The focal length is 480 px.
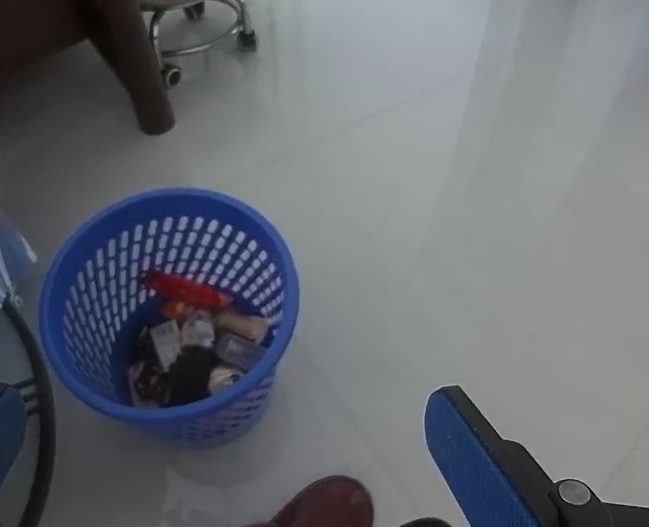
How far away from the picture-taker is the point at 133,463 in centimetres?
56.2

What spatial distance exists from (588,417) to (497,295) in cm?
25.5

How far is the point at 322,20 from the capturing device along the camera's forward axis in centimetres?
116.8

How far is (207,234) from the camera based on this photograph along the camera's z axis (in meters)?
0.530

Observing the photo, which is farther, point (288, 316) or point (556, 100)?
point (556, 100)

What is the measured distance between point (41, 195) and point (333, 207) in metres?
0.546

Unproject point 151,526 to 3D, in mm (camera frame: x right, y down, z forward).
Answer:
(-205, 343, 522)

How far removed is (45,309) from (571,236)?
866mm

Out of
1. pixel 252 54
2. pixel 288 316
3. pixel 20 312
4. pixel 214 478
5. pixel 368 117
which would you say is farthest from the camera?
pixel 252 54

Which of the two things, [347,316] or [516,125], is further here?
[516,125]

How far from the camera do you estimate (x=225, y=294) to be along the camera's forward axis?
2.024 feet

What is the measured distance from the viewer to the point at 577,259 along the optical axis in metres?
0.809

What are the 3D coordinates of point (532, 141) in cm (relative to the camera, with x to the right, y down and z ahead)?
(46.9, -25.9, 96.8)

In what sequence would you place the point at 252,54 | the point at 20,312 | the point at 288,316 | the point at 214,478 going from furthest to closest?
the point at 252,54 > the point at 20,312 > the point at 214,478 > the point at 288,316

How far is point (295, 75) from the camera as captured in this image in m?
1.015

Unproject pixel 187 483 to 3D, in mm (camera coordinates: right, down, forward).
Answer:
(-166, 289, 560)

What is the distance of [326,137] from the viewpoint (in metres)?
0.912

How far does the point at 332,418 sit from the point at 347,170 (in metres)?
0.448

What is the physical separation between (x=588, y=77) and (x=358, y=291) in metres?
1.007

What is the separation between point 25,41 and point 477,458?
109.0cm

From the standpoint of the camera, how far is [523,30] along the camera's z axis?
4.103 feet

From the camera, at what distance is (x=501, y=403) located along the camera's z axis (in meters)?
0.658

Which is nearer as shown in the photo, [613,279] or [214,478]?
[214,478]
